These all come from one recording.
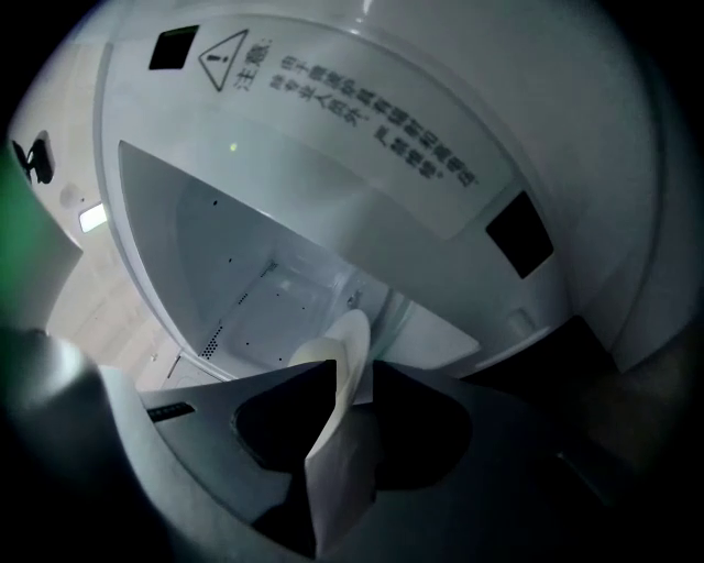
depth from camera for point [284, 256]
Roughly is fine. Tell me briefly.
Its depth is about 37 cm.
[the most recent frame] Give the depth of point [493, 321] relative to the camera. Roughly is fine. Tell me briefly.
Its depth is about 5 cm.
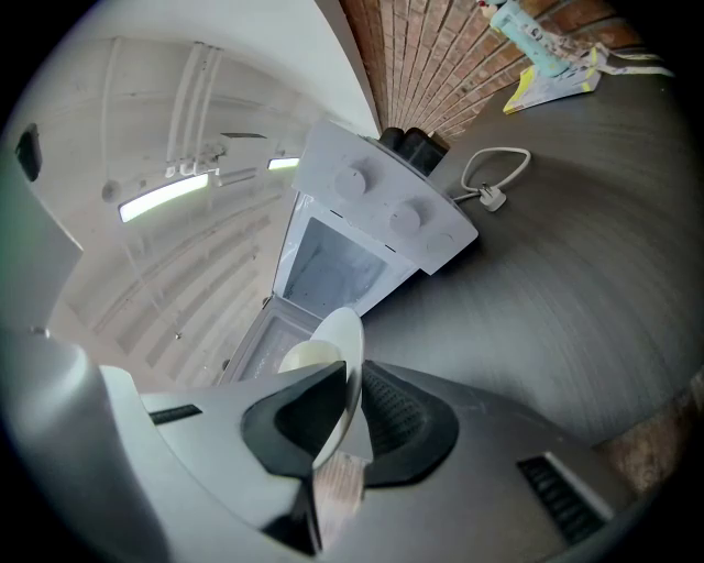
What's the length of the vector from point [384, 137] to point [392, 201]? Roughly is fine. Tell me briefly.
Best guess: 139 cm.
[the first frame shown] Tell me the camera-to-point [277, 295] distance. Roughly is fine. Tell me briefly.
33 cm.
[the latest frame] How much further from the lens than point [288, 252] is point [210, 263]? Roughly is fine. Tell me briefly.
Just about 300 cm.
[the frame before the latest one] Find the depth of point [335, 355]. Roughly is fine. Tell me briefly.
Roughly 13 cm.
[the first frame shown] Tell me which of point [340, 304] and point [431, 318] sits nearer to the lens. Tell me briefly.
That would be point [431, 318].
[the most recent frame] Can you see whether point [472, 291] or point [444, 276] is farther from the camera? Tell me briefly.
Farther: point [444, 276]
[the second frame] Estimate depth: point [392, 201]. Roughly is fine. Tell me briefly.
I'd say 19 cm.
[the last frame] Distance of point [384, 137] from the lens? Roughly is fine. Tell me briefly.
About 107 cm from the camera.
